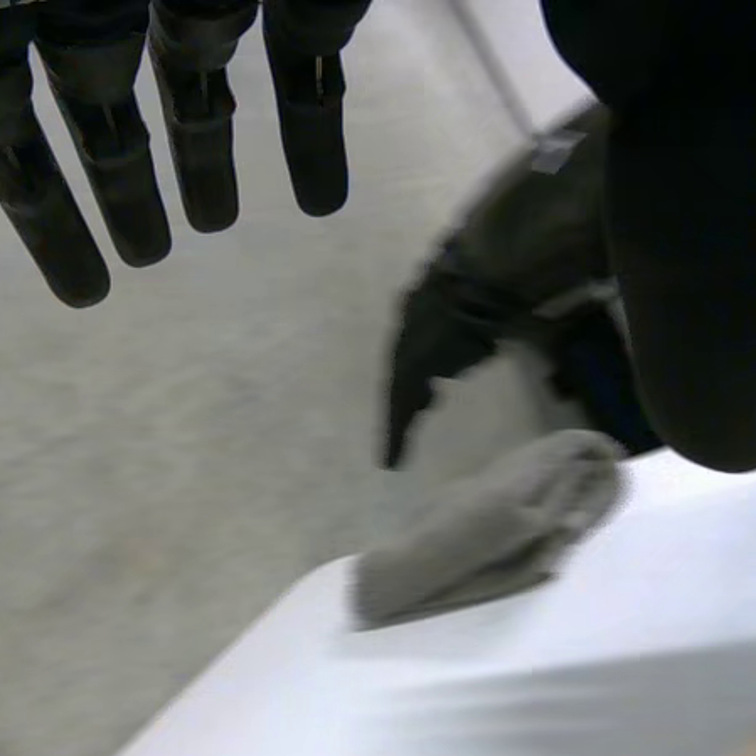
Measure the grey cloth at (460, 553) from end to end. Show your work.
Physical size ≈ 25.5 cm
Edges: (356, 612), (617, 467)
Size in pixels = √((617 − 356)² + (612 − 467)²) = 299 px
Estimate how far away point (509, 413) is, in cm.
151.7
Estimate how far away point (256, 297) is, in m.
1.035
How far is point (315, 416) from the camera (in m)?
1.028
